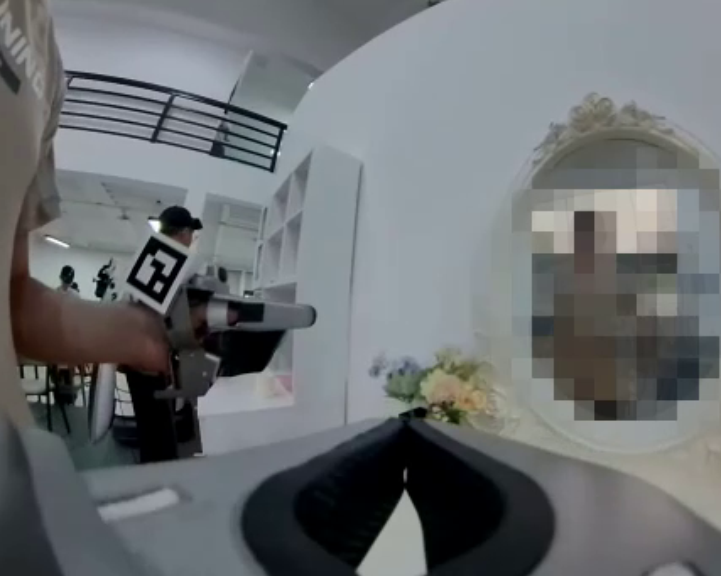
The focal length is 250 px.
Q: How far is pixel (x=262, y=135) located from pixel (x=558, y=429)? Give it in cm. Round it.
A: Straight line: 428 centimetres.
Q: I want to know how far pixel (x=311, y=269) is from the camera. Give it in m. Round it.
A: 1.11 metres, roughly.
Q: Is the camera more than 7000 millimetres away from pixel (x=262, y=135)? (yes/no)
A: No
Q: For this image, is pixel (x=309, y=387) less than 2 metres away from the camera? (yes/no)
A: Yes
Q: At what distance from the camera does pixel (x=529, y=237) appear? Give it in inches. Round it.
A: Depth: 20 inches.
